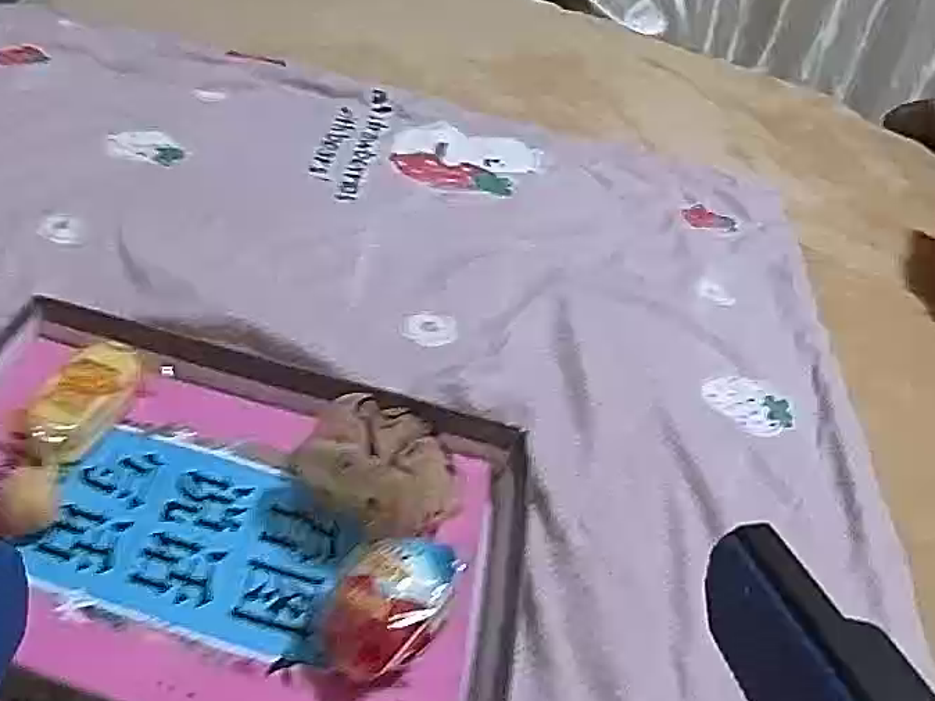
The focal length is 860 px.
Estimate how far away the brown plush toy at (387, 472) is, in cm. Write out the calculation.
Real span ≈ 8.2 cm
Edges: (315, 424), (448, 514)
Span in pixels = sqrt((448 - 315)^2 + (514 - 424)^2) = 161 px
Depth = focal length * real span / span in pixels = 860 * 8.2 / 161 = 43.8 cm
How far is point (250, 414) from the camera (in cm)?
48.6
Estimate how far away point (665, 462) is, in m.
0.51
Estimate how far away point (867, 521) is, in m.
0.48
